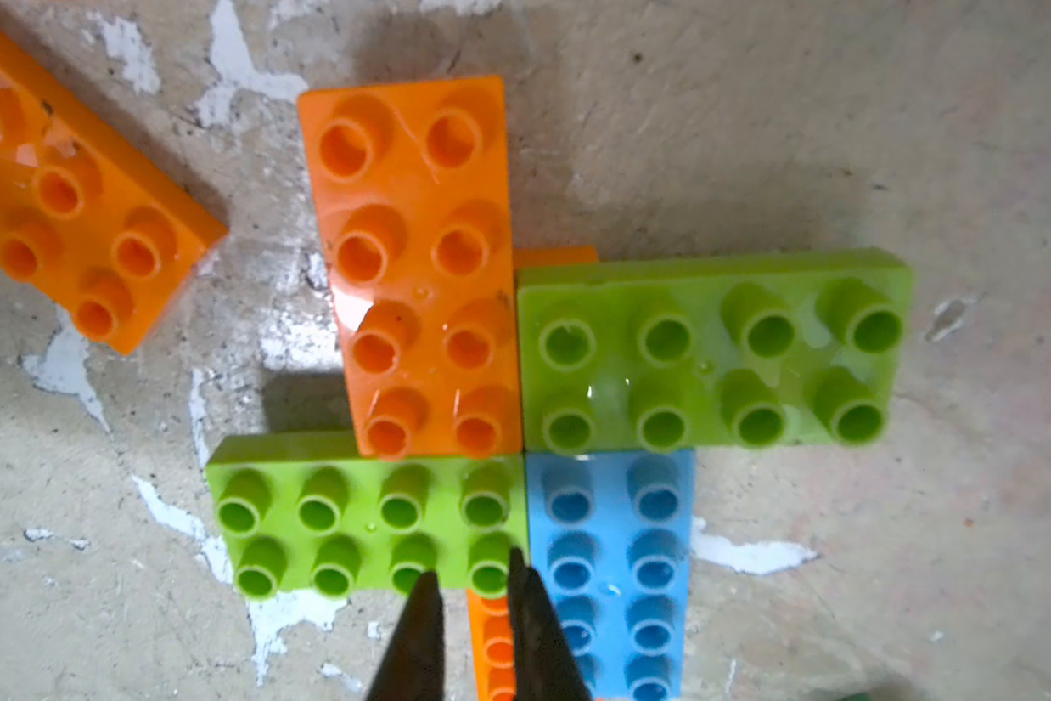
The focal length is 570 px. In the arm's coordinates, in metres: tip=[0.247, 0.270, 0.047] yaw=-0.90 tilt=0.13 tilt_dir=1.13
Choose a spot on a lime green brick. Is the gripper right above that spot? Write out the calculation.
Lime green brick: pixel (366, 520)
Where the gripper would land: (480, 527)
Offset right in the image ≈ -0.022 m
Offset up in the image ≈ -0.003 m
Image right, in the arm's axes = (cos(yaw), sin(yaw)) = (cos(-0.90), sin(-0.90)) = (0.622, -0.783)
Image up, in the arm's axes = (-sin(yaw), cos(yaw)) = (0.783, 0.622)
Move = offset right × image right + offset up × image up = -0.022 × (0.622, -0.783) + (-0.003) × (0.783, 0.622) = (-0.016, 0.015) m
Goal = tip + move = (0.247, 0.270) + (-0.016, 0.015) = (0.231, 0.285) m
Length of the move = √((-0.016)² + 0.015²) = 0.022 m
Lined up (within 0.02 m)? 0.022 ≥ 0.02, so no
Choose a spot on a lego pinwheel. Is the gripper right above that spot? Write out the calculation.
Lego pinwheel: pixel (612, 564)
Where the gripper would land: (480, 527)
Offset right in the image ≈ 0.028 m
Offset up in the image ≈ -0.010 m
Image right, in the arm's axes = (cos(yaw), sin(yaw)) = (cos(-0.90), sin(-0.90)) = (0.622, -0.783)
Image up, in the arm's axes = (-sin(yaw), cos(yaw)) = (0.783, 0.622)
Move = offset right × image right + offset up × image up = 0.028 × (0.622, -0.783) + (-0.010) × (0.783, 0.622) = (0.010, -0.028) m
Goal = tip + move = (0.247, 0.270) + (0.010, -0.028) = (0.257, 0.242) m
Length of the move = √(0.010² + (-0.028)²) = 0.030 m
Lined up (within 0.02 m)? 0.030 ≥ 0.02, so no
